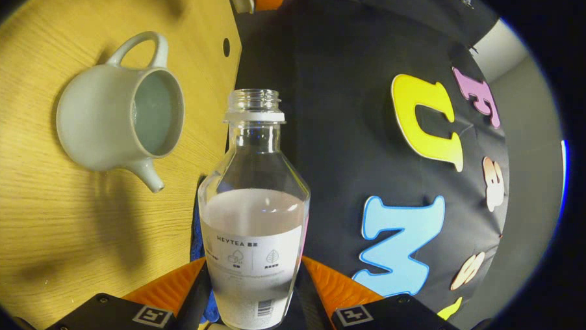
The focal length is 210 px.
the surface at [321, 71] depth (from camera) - 52 cm
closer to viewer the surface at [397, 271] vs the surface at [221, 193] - The surface at [221, 193]
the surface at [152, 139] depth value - 11 cm
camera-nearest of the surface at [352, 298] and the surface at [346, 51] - The surface at [352, 298]
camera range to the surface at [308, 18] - 49 cm
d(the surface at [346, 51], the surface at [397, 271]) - 71 cm
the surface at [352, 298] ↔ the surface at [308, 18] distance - 72 cm
